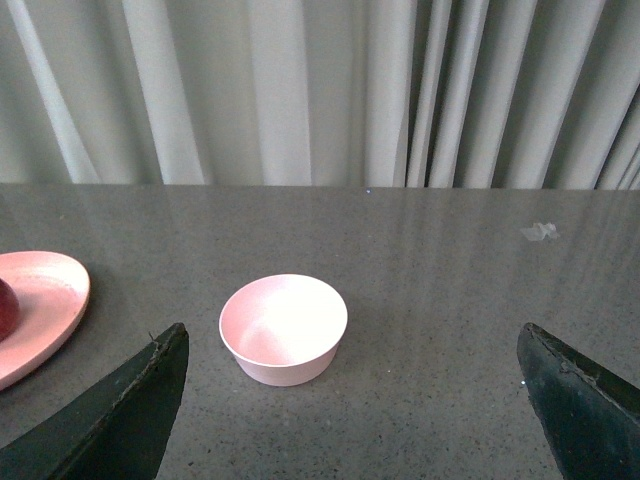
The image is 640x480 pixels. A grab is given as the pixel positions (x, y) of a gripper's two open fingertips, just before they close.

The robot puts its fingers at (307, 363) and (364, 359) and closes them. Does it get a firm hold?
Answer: No

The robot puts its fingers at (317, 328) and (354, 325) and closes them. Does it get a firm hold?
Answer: Yes

